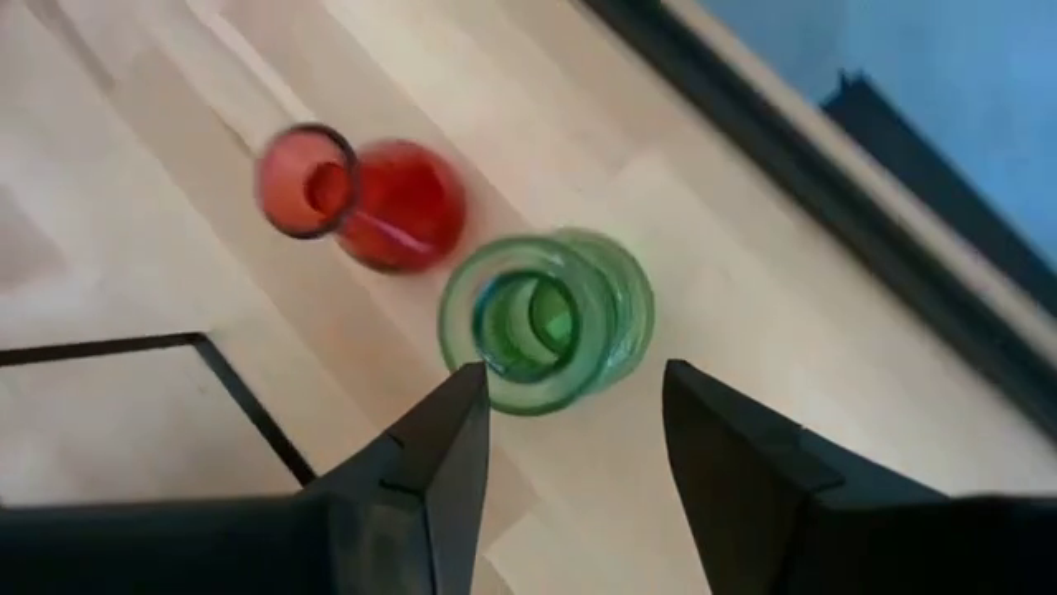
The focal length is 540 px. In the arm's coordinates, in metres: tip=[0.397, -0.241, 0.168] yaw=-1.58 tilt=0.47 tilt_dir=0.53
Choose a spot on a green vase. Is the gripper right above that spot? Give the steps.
Green vase: at (570, 352)
Spot straight below the gripper: (603, 365)
Error right in the picture ≈ -0.010 m
Error up in the picture ≈ 0.004 m
Picture right, in the arm's axes = (cos(yaw), sin(yaw)) = (cos(-1.58), sin(-1.58)) = (-0.009, -1.000)
Picture up, in the arm's axes = (-sin(yaw), cos(yaw)) = (1.000, -0.009)
Move = error right * picture right + error up * picture up = -0.010 * (-0.009, -1.000) + 0.004 * (1.000, -0.009) = (0.004, 0.010) m
Goal = tip + move = (0.397, -0.241) + (0.004, 0.010) = (0.401, -0.231) m
Length of the move = sqrt(0.004^2 + 0.010^2) = 0.011 m
Lined up (within 0.02 m)? 0.011 < 0.02, so yes
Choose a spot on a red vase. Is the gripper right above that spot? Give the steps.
Red vase: at (347, 182)
Spot straight below the gripper: (603, 365)
Error right in the picture ≈ -0.101 m
Error up in the picture ≈ 0.065 m
Picture right, in the arm's axes = (cos(yaw), sin(yaw)) = (cos(-1.58), sin(-1.58)) = (-0.009, -1.000)
Picture up, in the arm's axes = (-sin(yaw), cos(yaw)) = (1.000, -0.009)
Move = error right * picture right + error up * picture up = -0.101 * (-0.009, -1.000) + 0.065 * (1.000, -0.009) = (0.066, 0.100) m
Goal = tip + move = (0.397, -0.241) + (0.066, 0.100) = (0.463, -0.141) m
Length of the move = sqrt(0.066^2 + 0.100^2) = 0.120 m
Lined up (within 0.02 m)? 0.120 >= 0.02, so no
